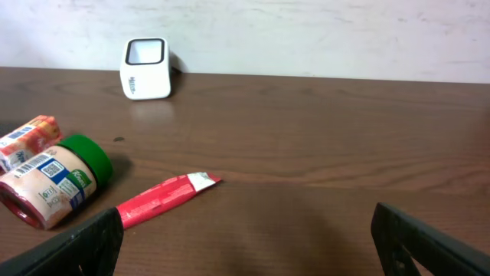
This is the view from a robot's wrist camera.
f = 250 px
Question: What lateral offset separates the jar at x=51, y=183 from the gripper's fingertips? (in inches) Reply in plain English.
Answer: The horizontal offset in the image from the tool tip to the jar at x=51, y=183 is 7 inches left.

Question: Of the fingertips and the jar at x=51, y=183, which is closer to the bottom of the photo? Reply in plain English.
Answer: The fingertips are nearer the bottom of the photo than the jar at x=51, y=183.

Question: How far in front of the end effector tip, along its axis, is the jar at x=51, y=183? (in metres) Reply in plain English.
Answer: The forward offset of the jar at x=51, y=183 from the gripper's fingertips along the gripper's pointing direction is 0.12 metres.

